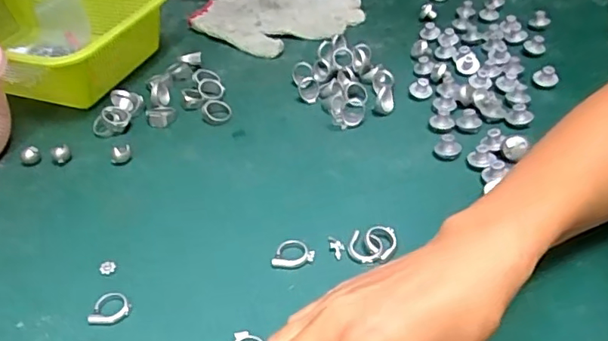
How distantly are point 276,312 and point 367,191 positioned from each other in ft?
0.408

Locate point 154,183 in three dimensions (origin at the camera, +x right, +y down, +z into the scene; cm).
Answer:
(-12.8, 1.1, 45.1)

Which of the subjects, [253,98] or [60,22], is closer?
[253,98]

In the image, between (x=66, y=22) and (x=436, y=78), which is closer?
(x=436, y=78)

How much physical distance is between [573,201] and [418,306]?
0.111 metres

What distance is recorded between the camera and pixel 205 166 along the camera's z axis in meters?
0.462

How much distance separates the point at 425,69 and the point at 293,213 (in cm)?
22.9

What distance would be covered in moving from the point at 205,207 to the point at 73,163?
14.3 cm

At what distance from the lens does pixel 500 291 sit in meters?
0.257

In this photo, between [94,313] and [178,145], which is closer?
[94,313]

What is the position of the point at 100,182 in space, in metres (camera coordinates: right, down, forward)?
(-0.176, 0.011, 0.453)

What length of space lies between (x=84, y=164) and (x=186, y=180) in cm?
10.2

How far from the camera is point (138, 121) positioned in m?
0.518

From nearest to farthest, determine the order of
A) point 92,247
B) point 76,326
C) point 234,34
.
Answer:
point 76,326 → point 92,247 → point 234,34

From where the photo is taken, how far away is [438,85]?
1.710 ft

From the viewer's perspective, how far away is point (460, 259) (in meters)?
0.261

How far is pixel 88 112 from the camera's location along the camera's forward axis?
536mm

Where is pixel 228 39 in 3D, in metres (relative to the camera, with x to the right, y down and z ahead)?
(-0.090, -0.154, 0.631)

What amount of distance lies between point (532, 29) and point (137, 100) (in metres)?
0.423

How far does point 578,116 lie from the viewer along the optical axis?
0.357 meters

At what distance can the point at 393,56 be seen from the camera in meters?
0.592

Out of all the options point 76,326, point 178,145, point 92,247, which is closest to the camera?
point 76,326

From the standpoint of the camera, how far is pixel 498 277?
26.0 centimetres
